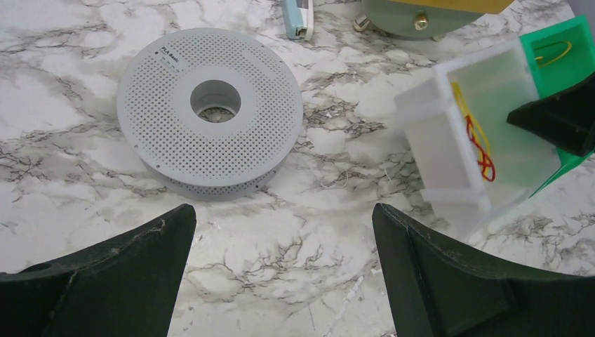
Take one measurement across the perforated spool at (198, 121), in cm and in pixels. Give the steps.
True span ≈ 20.1 cm
Opposite edges: (149, 171), (271, 49)
Span in the image = √((271 − 149)² + (171 − 49)²) = 173 px
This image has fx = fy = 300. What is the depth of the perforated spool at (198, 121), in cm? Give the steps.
Distance from the camera = focal length × true span / span in the image = 300 × 20.1 / 173 = 34.9 cm
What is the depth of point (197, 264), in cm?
34.0
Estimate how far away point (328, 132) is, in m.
0.435
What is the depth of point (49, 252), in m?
0.311
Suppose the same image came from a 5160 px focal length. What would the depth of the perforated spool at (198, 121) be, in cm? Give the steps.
Distance from the camera = focal length × true span / span in the image = 5160 × 20.1 / 173 = 599.5 cm
